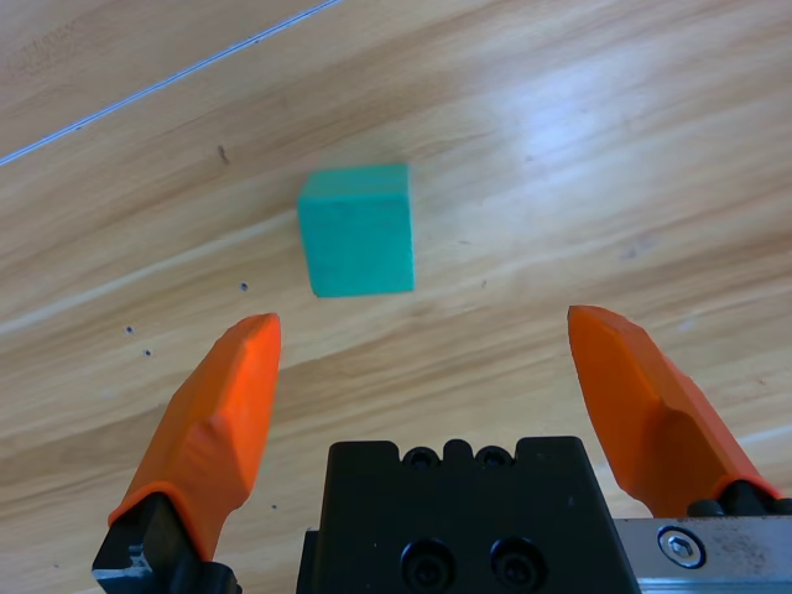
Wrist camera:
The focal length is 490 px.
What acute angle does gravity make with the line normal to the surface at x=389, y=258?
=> Approx. 2°.
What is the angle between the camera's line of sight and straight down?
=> Approx. 30°.
